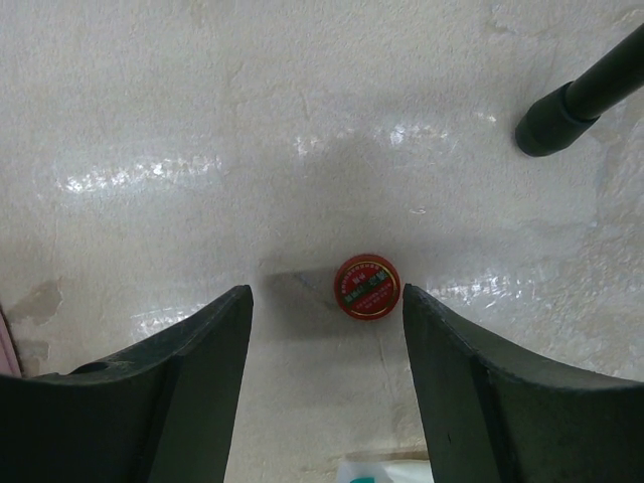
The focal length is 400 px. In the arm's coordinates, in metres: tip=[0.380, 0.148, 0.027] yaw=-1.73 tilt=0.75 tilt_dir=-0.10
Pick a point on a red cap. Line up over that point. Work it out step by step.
Red cap: pixel (367, 281)
Spot straight below the gripper: (328, 287)
Gap right in the picture: about 0.016 m
Gap up in the picture: about 0.004 m
Picture right, in the arm's axes = (cos(yaw), sin(yaw)) = (cos(-1.73), sin(-1.73)) = (-0.159, -0.987)
Picture up, in the arm's axes = (-sin(yaw), cos(yaw)) = (0.987, -0.159)
Move = gap right * picture right + gap up * picture up = 0.016 * (-0.159, -0.987) + 0.004 * (0.987, -0.159) = (0.001, -0.016) m
Goal = tip + move = (0.380, 0.148) + (0.001, -0.016) = (0.381, 0.132) m
Distance to move = sqrt(0.001^2 + (-0.016)^2) = 0.016 m
Lined up before moving (within 0.02 m)? 0.016 < 0.02, so yes
